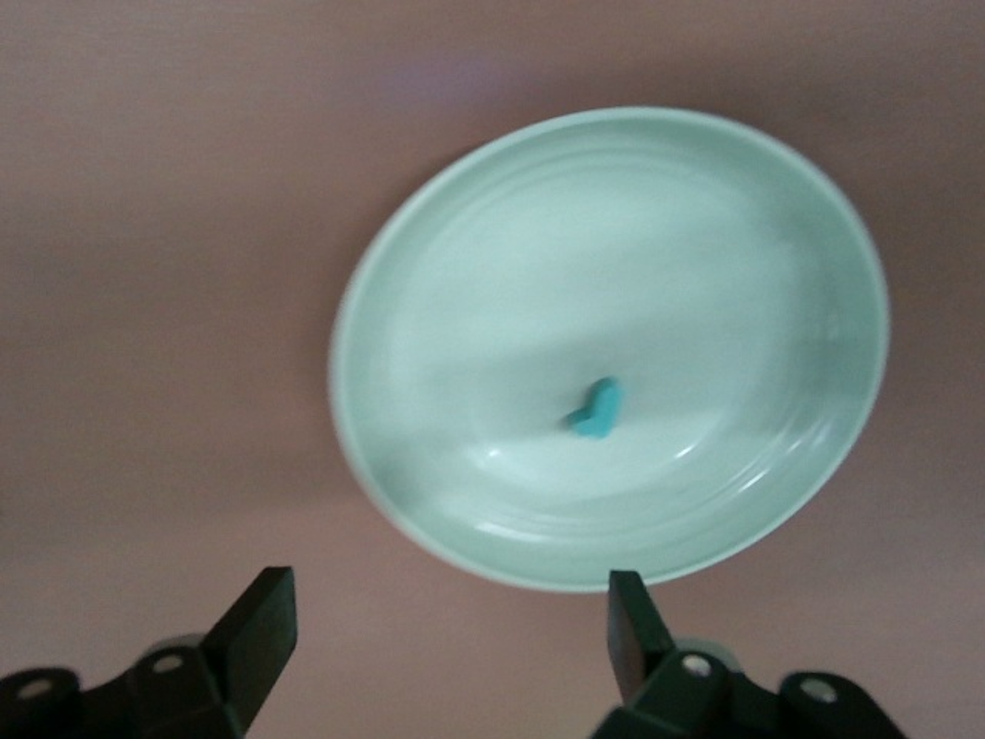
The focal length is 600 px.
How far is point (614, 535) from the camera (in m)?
0.270
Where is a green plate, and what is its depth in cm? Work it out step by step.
Location: (657, 253)
Edges: (332, 390), (887, 306)
Span in pixels = sqrt((887 - 332)**2 + (390 - 306)**2) = 561 px
Actual span ~ 19.4 cm
Distance = focal length * actual span / span in pixels = 600 * 19.4 / 561 = 20.7 cm
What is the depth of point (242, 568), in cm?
29.1
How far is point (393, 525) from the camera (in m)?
0.279
